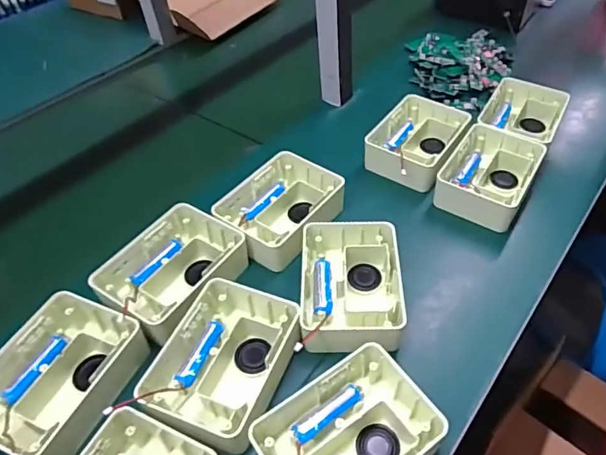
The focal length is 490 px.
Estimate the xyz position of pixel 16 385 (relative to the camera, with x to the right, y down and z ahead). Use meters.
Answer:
(-0.265, 0.146, 0.477)

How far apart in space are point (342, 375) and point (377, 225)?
0.604ft

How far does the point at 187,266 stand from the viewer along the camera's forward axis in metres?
0.58

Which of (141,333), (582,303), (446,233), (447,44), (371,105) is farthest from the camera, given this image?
(582,303)

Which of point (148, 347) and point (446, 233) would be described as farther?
point (446, 233)

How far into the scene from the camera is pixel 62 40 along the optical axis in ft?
4.25

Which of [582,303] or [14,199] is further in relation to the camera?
[582,303]

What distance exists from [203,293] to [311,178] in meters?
0.22

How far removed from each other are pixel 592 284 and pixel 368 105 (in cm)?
73.5

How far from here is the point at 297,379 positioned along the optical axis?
0.50 meters

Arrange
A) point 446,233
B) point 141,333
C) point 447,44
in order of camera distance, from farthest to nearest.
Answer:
point 447,44 > point 446,233 > point 141,333

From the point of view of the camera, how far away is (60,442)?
434 millimetres

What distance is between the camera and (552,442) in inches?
33.10

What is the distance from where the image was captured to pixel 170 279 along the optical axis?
0.57 m

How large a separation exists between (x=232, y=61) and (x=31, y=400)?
29.88 inches

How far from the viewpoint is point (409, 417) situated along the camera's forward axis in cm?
45.5

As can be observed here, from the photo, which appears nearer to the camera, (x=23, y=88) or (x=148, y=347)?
(x=148, y=347)

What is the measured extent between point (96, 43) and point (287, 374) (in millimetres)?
1225

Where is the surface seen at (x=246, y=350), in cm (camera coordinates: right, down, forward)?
(-5.7, 12.6, 50.9)

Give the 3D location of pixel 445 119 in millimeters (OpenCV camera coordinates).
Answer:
(215, -161, 726)

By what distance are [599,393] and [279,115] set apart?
797mm

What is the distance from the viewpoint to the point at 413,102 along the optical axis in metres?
0.74

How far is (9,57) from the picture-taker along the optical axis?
1.17m
